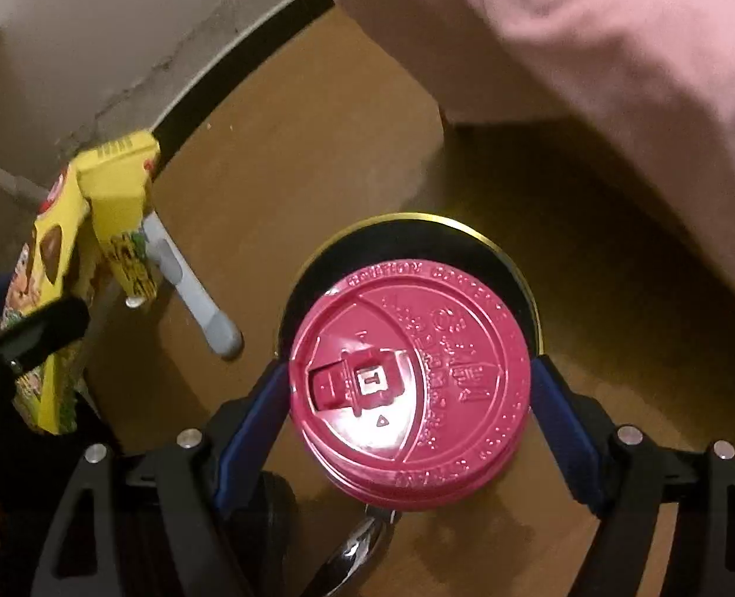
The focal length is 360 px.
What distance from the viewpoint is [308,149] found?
0.687m

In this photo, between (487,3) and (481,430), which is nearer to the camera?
(481,430)

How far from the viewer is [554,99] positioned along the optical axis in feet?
0.718

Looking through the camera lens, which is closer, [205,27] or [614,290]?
[614,290]

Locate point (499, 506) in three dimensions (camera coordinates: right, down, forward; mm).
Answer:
(196, 334, 474)

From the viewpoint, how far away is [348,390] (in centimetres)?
10.8

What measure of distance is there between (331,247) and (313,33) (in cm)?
81.0

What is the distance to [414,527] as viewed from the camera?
50.2 centimetres

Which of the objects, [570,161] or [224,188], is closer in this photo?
[570,161]

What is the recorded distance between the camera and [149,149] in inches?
4.22

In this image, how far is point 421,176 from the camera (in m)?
0.608

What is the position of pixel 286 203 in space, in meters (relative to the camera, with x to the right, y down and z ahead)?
(-0.160, -0.182, 0.672)

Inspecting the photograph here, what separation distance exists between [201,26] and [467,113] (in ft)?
2.443

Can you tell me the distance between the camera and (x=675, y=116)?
14.4 centimetres

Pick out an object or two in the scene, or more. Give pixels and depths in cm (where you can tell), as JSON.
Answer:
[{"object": "pink-lidded cup", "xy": [411, 387], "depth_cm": 10.5}, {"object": "dark round bin", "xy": [408, 252]}]

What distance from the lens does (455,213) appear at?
1.899 feet

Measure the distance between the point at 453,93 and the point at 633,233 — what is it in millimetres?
415

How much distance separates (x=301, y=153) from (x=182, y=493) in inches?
28.29
